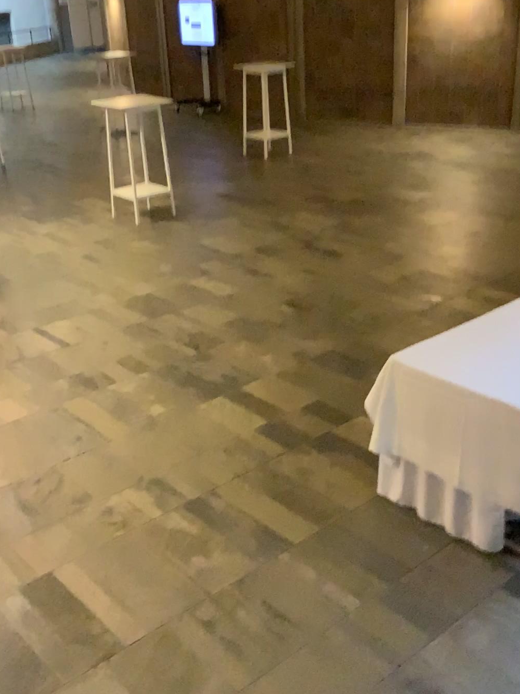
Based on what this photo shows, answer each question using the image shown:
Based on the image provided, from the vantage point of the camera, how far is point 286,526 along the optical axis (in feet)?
12.1

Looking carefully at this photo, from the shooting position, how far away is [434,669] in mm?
2886

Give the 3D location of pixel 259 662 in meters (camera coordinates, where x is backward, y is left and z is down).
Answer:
(-2.96, 0.00, 1.13)

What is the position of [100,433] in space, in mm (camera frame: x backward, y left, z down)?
(-4534, 872, 469)

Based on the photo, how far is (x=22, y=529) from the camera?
375cm

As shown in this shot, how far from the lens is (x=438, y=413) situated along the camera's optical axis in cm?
343

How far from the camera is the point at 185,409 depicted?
4.74 metres

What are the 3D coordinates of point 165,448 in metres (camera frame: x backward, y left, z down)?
(-4.36, 0.49, 0.53)

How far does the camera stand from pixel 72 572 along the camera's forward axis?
11.4 ft

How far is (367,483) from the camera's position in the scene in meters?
3.98

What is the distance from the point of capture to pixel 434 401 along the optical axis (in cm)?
342

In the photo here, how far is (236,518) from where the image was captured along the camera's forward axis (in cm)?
377
